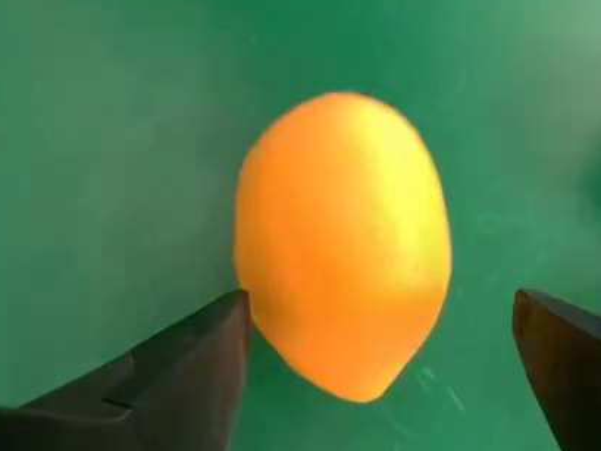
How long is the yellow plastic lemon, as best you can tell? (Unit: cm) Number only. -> 7.8
